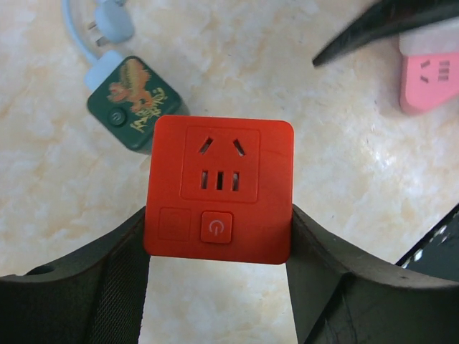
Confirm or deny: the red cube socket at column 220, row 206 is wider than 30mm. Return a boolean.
True
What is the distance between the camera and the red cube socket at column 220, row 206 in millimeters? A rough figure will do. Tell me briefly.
123mm from the camera.
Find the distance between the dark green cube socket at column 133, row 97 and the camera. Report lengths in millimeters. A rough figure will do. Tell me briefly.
Roughly 230mm from the viewpoint.
